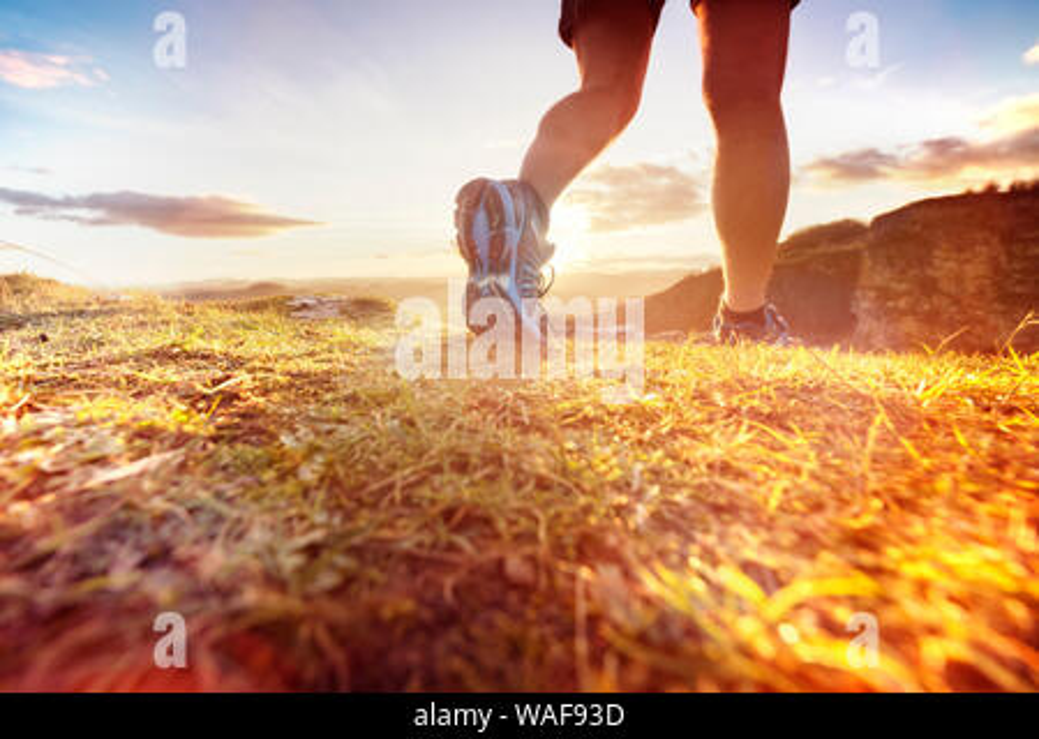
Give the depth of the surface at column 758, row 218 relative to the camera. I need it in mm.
945
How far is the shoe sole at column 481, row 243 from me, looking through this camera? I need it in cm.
93.3
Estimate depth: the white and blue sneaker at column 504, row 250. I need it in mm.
932
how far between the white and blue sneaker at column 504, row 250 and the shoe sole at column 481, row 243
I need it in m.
0.040
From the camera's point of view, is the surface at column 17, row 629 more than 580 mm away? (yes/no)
no
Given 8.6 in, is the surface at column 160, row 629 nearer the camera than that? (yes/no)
no
